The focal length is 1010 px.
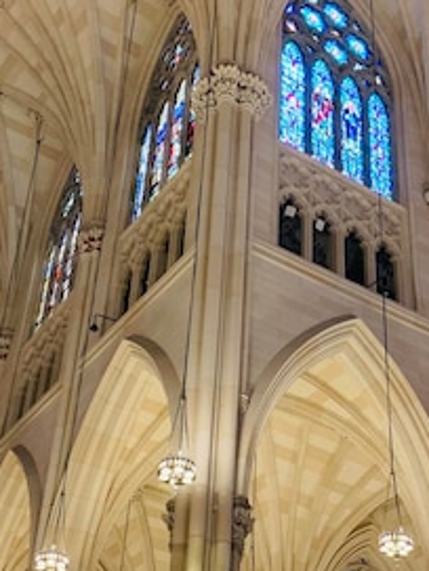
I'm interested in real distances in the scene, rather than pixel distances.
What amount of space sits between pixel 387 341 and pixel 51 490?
5.47 meters

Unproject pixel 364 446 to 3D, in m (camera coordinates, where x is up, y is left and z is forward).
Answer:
(-2.47, -2.31, 15.28)

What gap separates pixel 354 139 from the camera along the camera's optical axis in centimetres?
1794

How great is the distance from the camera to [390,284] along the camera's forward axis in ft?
52.4

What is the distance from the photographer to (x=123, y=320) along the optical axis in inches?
611

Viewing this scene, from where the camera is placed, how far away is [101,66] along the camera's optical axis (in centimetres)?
2003

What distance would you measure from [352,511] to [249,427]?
701 cm

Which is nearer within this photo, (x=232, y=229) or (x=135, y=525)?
(x=232, y=229)

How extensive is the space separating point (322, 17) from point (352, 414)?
8.09 meters

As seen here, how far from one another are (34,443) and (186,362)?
5265 mm

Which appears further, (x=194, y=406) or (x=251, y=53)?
(x=251, y=53)

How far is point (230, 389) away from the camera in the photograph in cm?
1228

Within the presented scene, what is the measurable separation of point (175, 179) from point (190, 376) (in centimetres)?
481

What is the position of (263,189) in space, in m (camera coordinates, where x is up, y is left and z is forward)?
(1.39, -0.74, 15.08)

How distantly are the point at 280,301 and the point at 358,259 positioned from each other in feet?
8.33

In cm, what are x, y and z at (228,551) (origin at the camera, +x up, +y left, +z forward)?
(-297, -15, 1107)

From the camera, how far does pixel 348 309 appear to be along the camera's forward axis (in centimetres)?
1450

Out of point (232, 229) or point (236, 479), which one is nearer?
point (236, 479)

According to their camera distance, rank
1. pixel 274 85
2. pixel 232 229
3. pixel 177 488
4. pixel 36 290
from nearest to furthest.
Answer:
pixel 177 488 → pixel 232 229 → pixel 274 85 → pixel 36 290

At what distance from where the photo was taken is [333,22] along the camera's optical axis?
19.5 m

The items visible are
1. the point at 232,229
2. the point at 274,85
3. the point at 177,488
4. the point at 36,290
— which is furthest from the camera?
the point at 36,290

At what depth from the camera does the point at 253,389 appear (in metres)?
12.6

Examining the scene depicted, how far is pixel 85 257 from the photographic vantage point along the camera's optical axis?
17856mm
